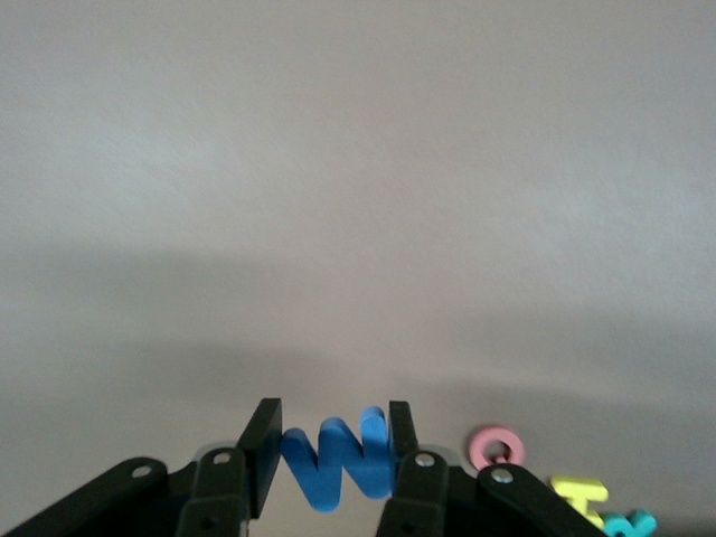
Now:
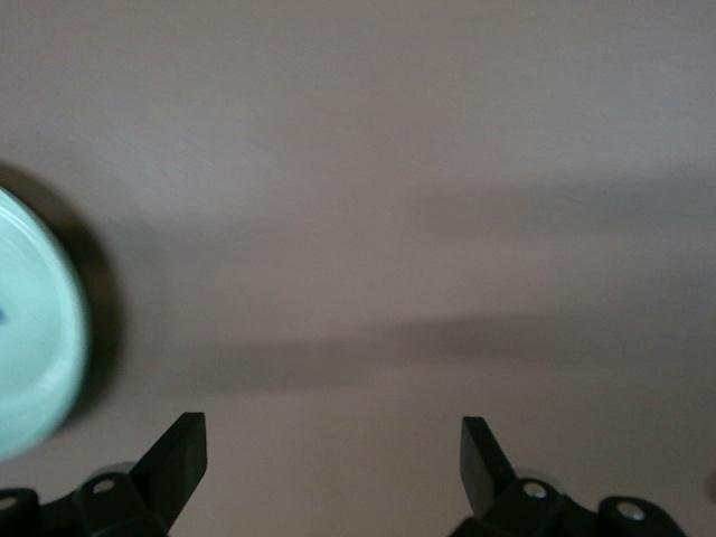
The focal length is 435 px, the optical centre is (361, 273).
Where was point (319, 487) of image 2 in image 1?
[79, 368]
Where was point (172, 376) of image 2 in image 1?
out of view
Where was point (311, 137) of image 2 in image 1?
[139, 18]
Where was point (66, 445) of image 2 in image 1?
out of view
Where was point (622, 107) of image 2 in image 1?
[414, 47]
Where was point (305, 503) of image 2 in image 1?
[63, 384]
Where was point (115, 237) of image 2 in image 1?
out of view
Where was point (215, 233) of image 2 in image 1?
[33, 88]
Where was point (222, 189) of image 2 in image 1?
[48, 48]
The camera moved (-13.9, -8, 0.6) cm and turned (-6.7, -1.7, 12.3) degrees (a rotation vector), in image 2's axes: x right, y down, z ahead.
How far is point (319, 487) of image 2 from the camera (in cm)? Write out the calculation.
Match in image 1: (79, 368)
Lens distortion: small
Without the rotation = (79, 368) rotated by (6.7, 1.7, -12.3) degrees = (124, 369)
Parallax in x = 124 − 319 = -195 px
Pixels from centre = 124 − 361 = -237 px
Depth = (focal length × move right − pixels from centre × move ahead) ÷ parallax = (435 × (-13.9) − (-237) × 0.6) ÷ (-195) = (-6046.5 − (-142.2)) ÷ (-195) = -5904.3 ÷ (-195) = 30.3 cm
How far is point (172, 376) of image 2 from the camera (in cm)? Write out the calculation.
Match in image 1: out of view, so can't triangulate
Depth ≈ 28.9 cm
